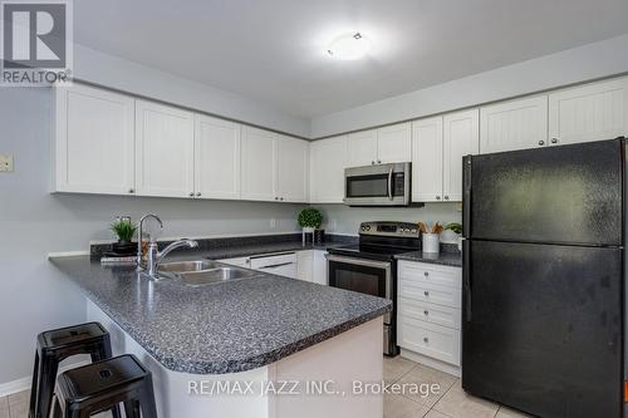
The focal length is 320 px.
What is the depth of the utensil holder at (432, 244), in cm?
288.9
